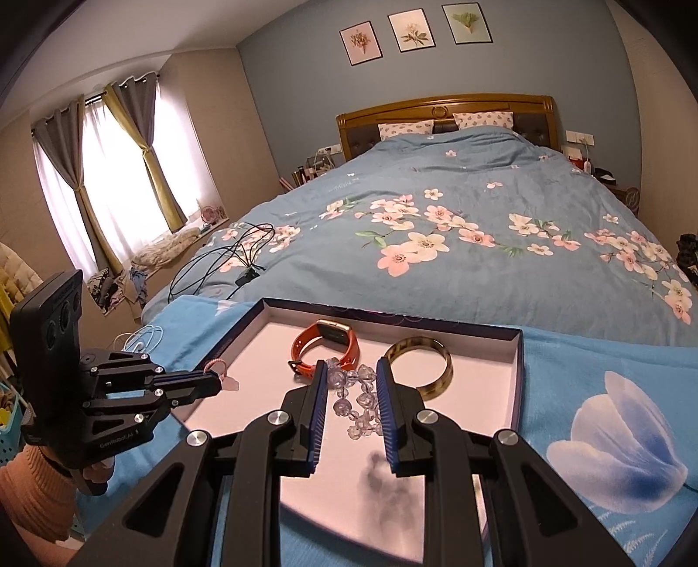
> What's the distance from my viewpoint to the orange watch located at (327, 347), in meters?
0.278 m
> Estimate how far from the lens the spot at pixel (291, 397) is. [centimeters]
9.2 cm
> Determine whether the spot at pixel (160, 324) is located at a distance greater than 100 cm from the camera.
No
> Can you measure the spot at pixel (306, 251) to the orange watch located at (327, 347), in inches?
14.4 in
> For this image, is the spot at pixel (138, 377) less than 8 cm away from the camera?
No
